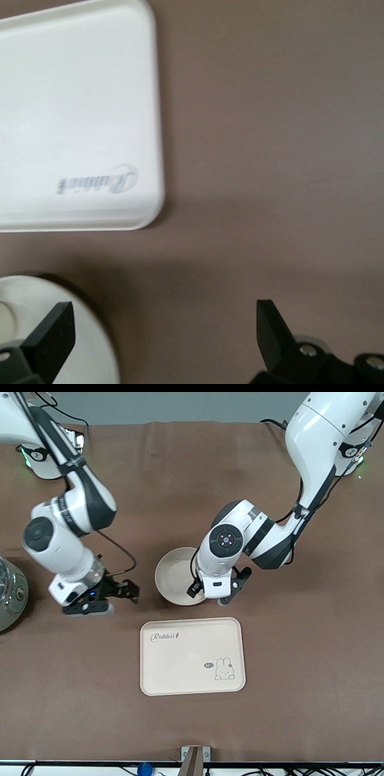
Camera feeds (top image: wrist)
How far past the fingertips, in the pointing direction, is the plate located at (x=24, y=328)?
around 6.0 inches

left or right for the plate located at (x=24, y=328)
left

